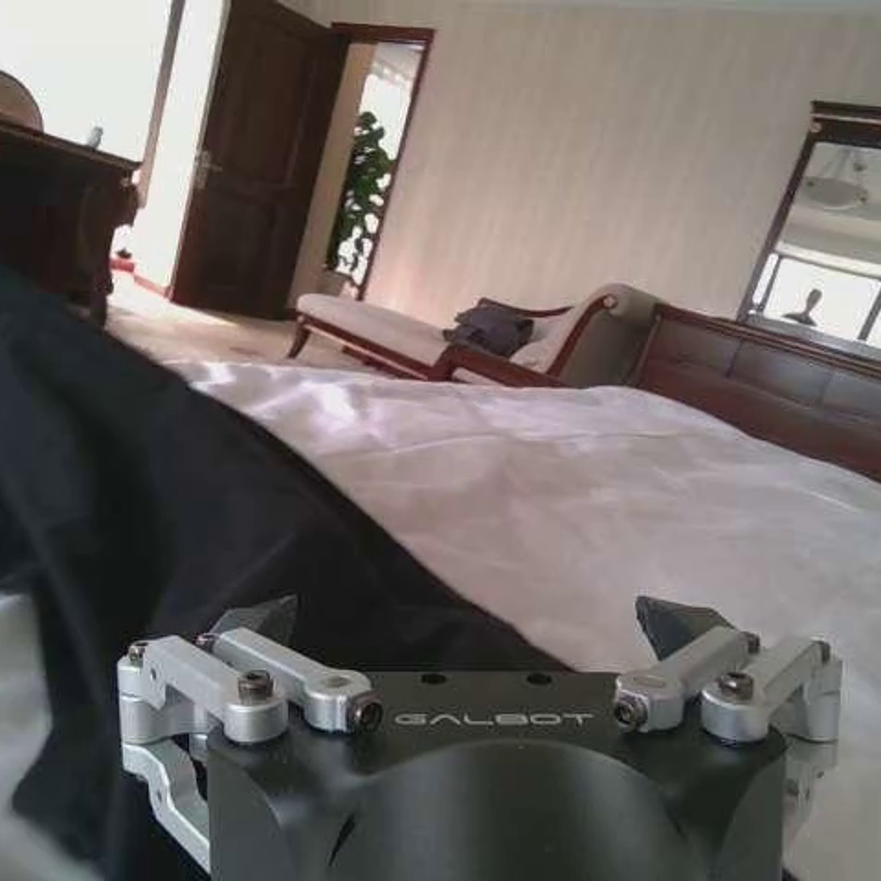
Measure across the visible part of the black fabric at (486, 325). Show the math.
Actual span ~ 38.6 cm
Edge pixels: (456, 317), (529, 338)
Span in pixels = sqrt((529 - 456)**2 + (338 - 317)**2) = 76 px
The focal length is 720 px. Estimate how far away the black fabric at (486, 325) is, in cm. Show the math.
Distance = focal length * actual span / span in pixels = 720 * 38.6 / 76 = 365.7 cm
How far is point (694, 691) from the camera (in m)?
0.13
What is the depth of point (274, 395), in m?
0.68
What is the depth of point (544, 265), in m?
3.98
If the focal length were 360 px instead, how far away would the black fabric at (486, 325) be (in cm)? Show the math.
Distance = focal length * actual span / span in pixels = 360 * 38.6 / 76 = 182.8 cm
